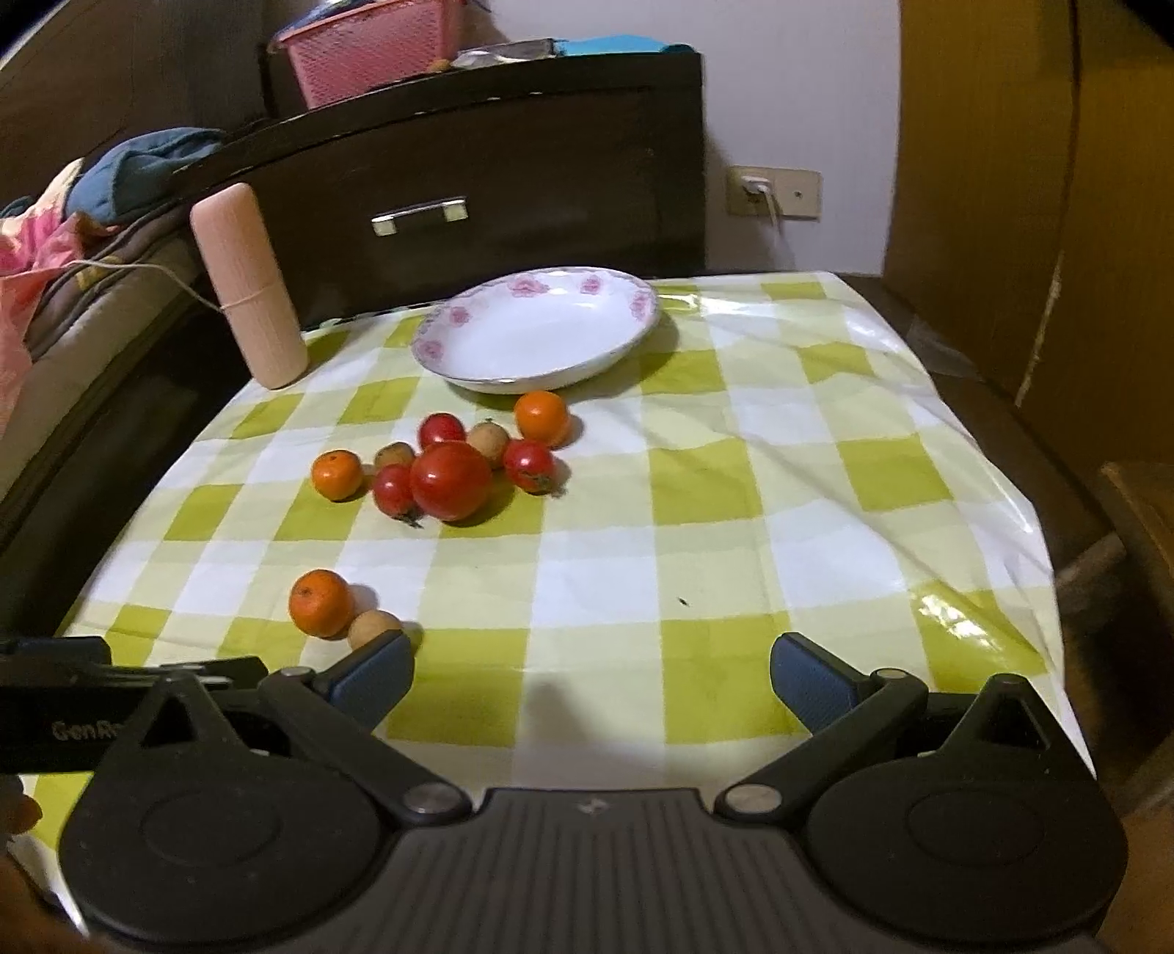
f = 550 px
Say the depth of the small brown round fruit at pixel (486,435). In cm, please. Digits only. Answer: 30.4
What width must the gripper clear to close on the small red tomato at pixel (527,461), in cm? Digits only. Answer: 2.7
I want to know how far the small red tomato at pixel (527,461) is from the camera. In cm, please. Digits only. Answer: 28.9
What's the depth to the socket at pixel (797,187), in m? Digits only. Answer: 0.792
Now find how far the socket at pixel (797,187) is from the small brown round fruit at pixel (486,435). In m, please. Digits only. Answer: 0.831
